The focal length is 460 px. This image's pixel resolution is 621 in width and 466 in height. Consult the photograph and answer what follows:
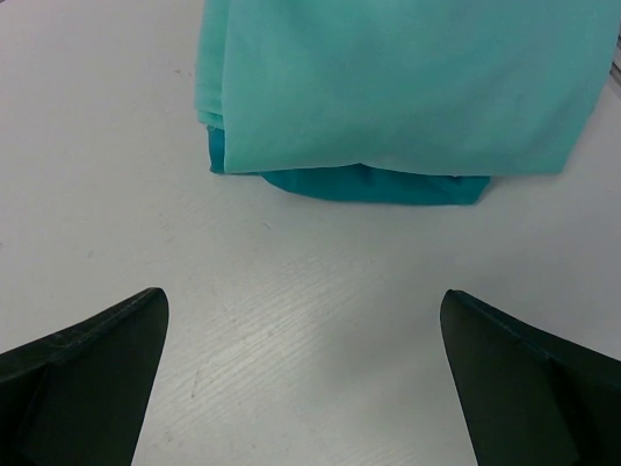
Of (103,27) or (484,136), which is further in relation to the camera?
(103,27)

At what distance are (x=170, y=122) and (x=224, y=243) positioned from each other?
11.6cm

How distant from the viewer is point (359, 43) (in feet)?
0.794

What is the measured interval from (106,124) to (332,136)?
241 mm

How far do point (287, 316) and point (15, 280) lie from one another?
23.3 centimetres

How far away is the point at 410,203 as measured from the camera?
0.337 m

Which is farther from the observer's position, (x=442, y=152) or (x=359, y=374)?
(x=359, y=374)

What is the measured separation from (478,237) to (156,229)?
0.816ft

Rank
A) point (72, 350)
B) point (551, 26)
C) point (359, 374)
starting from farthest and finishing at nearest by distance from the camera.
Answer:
point (359, 374) > point (551, 26) > point (72, 350)

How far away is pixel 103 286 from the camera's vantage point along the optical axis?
14.33 inches

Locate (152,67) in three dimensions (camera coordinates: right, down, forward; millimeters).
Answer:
(-137, -143, 393)

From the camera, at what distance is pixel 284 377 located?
1.092ft

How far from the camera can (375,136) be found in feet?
0.815

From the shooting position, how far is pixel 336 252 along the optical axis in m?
0.344

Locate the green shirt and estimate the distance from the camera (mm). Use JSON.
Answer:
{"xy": [399, 63], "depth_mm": 244}

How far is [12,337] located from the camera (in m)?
0.367

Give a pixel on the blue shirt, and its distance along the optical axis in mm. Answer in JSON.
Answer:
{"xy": [376, 185], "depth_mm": 318}

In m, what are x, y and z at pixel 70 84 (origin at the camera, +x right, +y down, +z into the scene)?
(-0.214, -0.133, 0.402)

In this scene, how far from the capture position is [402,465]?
0.312 m
